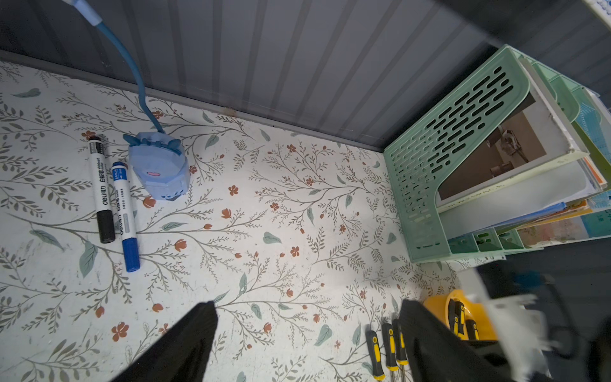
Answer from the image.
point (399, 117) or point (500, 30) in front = point (500, 30)
